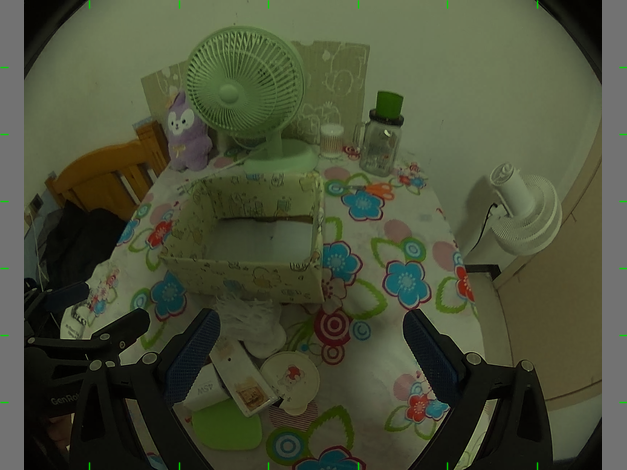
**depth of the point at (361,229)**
37.6 centimeters

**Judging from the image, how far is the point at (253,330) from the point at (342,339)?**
11.3 centimeters

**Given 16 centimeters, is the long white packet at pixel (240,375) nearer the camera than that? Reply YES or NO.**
NO

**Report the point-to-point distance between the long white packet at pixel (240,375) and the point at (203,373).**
5.0 centimeters

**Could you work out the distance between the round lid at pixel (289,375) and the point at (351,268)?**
17.8 centimeters

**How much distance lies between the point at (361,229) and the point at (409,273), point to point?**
11.3 centimeters

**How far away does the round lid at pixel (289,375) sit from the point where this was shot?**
23.3 centimeters

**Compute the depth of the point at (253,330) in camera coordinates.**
23.5 centimeters

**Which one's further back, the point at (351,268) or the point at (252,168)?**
the point at (252,168)

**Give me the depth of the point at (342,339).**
26.8 centimeters

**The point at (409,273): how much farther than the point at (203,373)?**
10.9 centimeters

